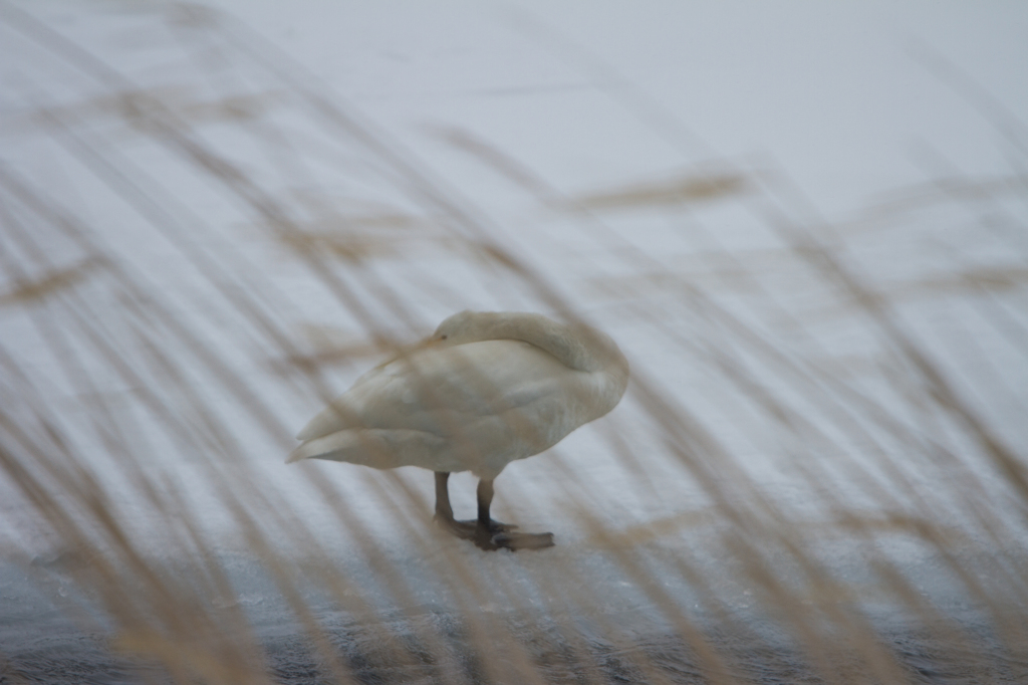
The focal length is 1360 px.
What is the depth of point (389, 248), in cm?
168.6
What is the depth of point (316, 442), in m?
2.834
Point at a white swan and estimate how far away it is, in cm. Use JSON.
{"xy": [473, 408], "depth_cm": 271.6}
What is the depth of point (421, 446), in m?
2.848
